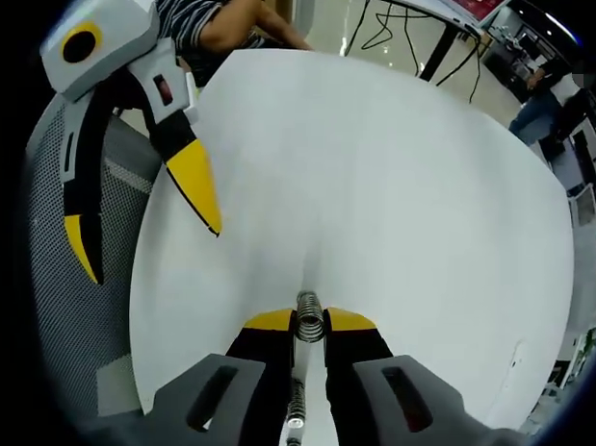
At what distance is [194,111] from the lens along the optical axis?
3.43 inches

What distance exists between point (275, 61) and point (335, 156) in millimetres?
200

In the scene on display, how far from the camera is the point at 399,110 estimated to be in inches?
8.60

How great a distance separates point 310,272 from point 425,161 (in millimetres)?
181

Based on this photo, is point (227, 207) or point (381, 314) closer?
point (381, 314)

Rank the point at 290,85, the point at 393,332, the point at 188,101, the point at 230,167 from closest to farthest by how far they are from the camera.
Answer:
the point at 188,101, the point at 393,332, the point at 230,167, the point at 290,85

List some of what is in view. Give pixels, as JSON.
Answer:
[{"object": "spring", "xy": [310, 315]}]

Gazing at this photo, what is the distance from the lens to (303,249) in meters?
0.172

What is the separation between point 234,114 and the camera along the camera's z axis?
0.691 feet

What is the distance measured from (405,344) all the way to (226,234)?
199mm

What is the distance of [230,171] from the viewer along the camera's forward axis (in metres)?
0.191

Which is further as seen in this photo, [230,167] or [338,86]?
[338,86]

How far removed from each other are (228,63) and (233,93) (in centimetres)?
9.5

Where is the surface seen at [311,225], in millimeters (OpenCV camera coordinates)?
(12, 2, 178)

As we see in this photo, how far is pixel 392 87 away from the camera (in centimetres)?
23.1

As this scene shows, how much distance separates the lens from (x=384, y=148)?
0.201 meters

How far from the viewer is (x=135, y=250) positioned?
0.190 meters

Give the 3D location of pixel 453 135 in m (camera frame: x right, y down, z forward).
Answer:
(0.226, -0.129, 0.214)
